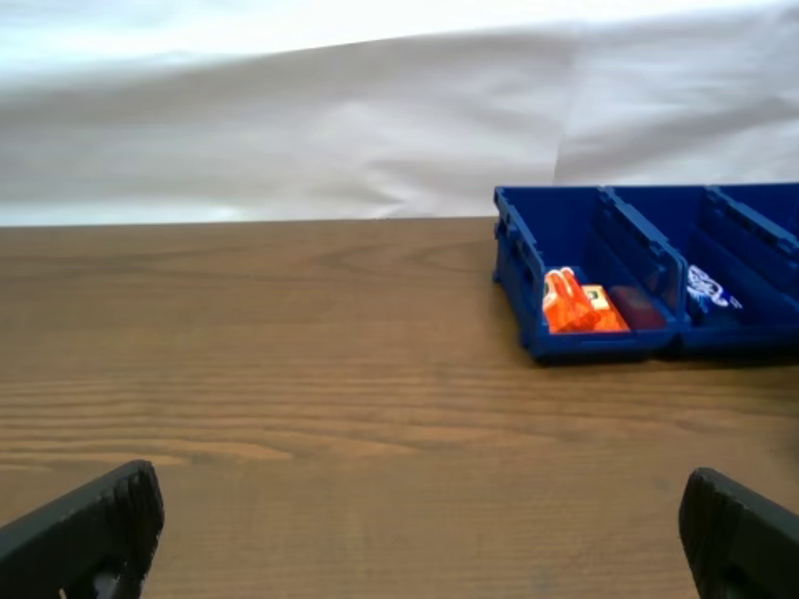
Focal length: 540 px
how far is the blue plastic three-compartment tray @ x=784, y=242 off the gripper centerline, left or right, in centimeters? 25.1 cm right
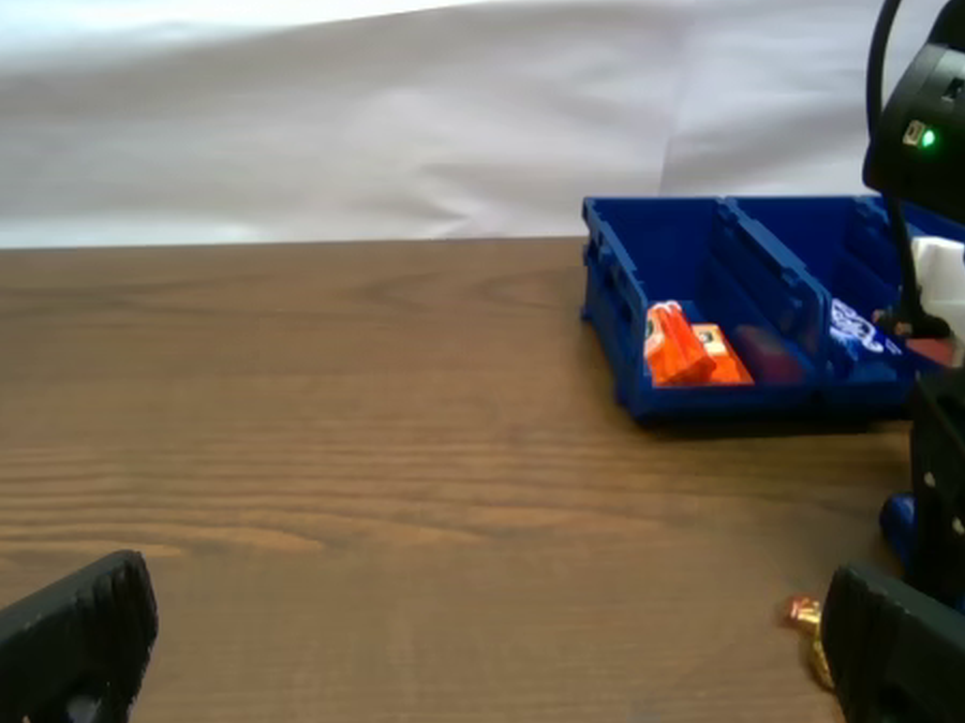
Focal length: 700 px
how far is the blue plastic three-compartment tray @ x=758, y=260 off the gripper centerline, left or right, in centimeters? 14.7 cm right
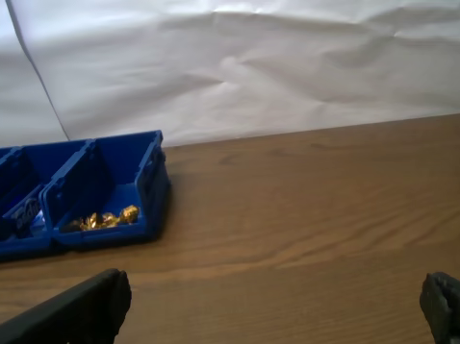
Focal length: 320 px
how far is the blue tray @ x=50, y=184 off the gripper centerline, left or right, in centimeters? 24.7 cm left
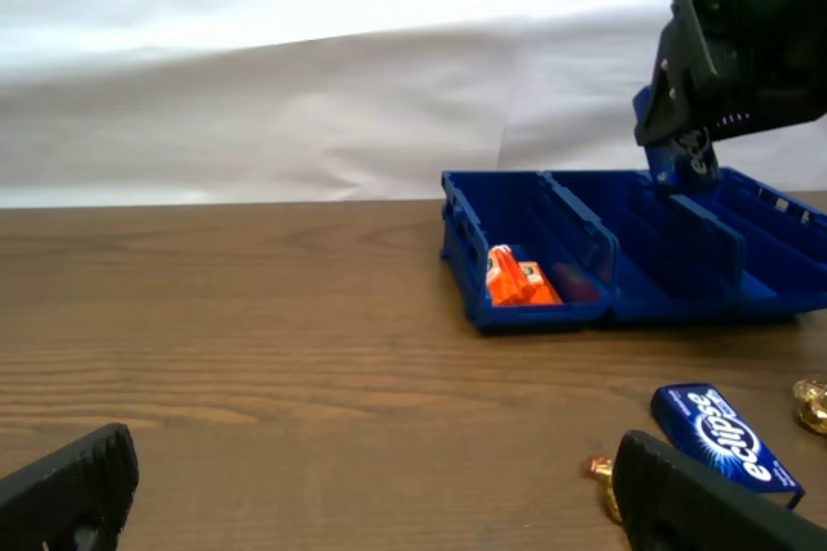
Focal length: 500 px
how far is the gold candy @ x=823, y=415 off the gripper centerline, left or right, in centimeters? 27.6 cm right
